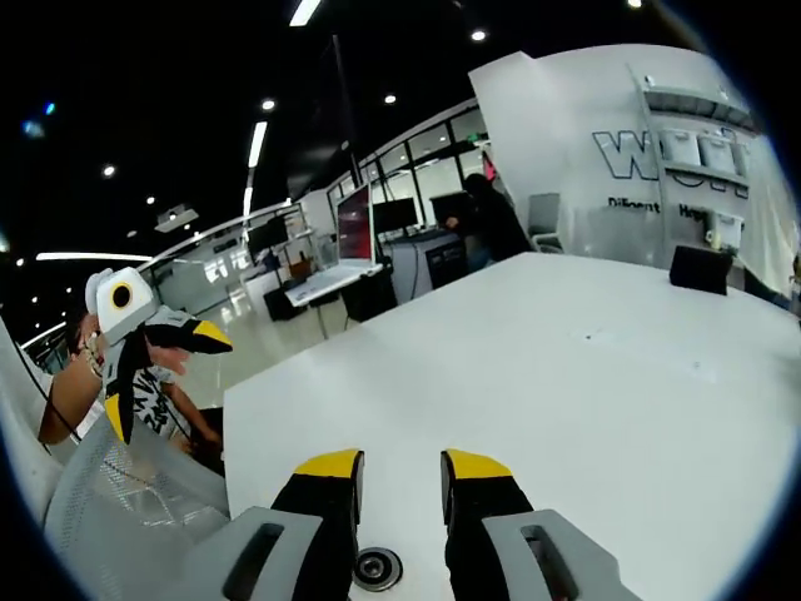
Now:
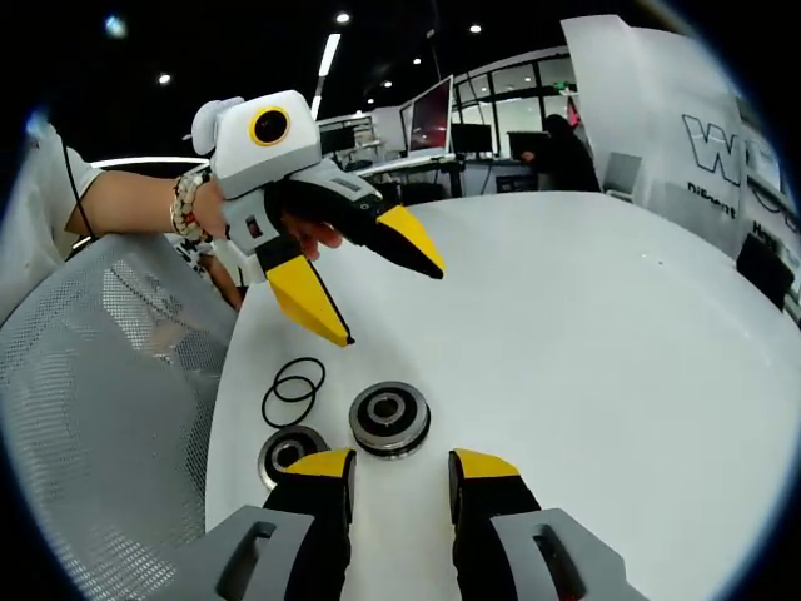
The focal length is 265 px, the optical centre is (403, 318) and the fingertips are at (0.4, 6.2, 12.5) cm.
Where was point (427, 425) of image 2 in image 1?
[400, 570]
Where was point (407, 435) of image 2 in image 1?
[388, 582]
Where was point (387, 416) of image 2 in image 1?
[373, 573]
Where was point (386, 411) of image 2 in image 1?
[371, 571]
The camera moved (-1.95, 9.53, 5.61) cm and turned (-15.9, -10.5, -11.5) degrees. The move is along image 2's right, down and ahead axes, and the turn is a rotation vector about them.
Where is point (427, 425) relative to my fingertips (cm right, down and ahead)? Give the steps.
In image 1: (400, 570)
Lens distortion: too large to triangulate
Depth ≈ 13.1 cm
Right of the camera ≈ 1.3 cm
Down from the camera ≈ 5.6 cm
Offset = (right, down, depth) − fingertips = (1.3, 5.6, 13.1) − (0.4, 6.2, 12.5) = (0.9, -0.6, 0.6) cm
Would the fingertips close on that exact spot? maybe
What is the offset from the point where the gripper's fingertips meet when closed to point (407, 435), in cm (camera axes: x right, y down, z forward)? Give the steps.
In image 1: (388, 582)
Lens distortion: too large to triangulate
Depth ≈ 12.0 cm
Right of the camera ≈ 0.2 cm
Down from the camera ≈ 5.7 cm
Offset = (right, down, depth) − fingertips = (0.2, 5.7, 12.0) − (0.4, 6.2, 12.5) = (-0.2, -0.5, -0.5) cm
Would the fingertips close on that exact spot? yes
